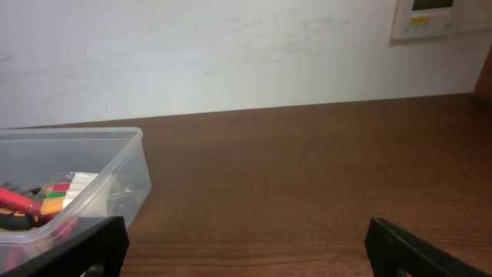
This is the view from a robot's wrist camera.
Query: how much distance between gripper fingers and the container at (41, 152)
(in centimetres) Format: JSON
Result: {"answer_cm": 44.3}
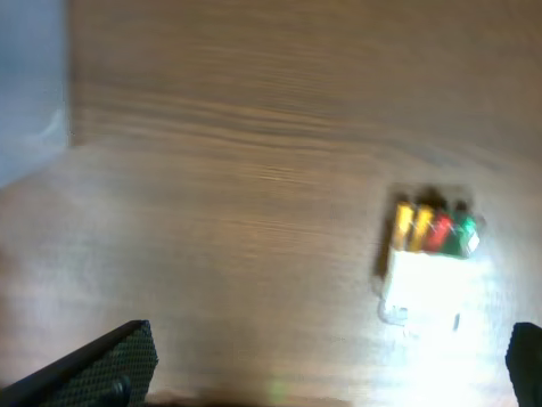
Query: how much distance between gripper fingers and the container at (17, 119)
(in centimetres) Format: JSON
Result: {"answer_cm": 33.8}
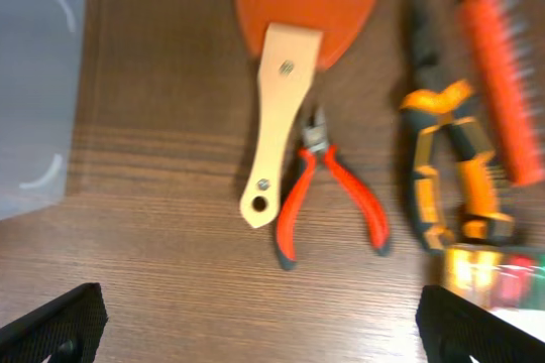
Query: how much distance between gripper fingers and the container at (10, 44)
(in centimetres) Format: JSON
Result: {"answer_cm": 18.5}
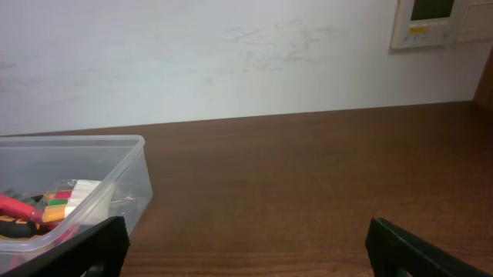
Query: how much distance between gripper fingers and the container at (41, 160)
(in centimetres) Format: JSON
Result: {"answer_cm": 44.7}
